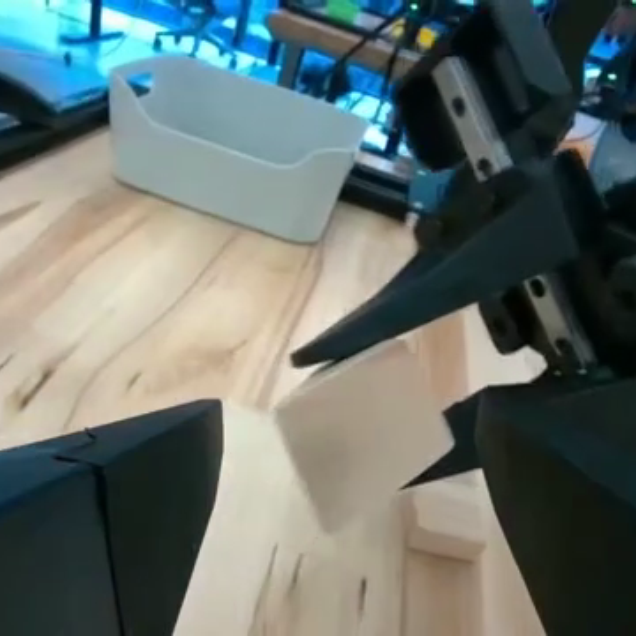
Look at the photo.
Query: The held block at (363, 433): lateral and vertical shift needed to align the TCP?
Result: Right 0.4 cm, down 0.8 cm
Query: How far forward along the approach axis does the held block at (363, 433) sit relative to the gripper's fingertips?
Result: 0.9 cm
